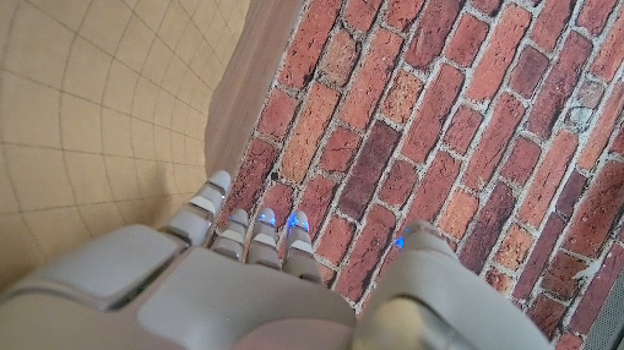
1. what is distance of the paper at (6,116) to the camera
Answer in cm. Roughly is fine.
It's about 10 centimeters away.
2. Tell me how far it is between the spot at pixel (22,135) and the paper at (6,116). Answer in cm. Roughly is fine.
The distance is about 1 centimeter.
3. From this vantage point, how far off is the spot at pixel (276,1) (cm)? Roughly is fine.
Approximately 39 centimeters.
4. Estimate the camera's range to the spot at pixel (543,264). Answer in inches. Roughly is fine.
24 inches or so.
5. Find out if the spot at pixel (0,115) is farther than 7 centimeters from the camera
Yes.
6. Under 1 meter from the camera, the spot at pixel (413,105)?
Yes.
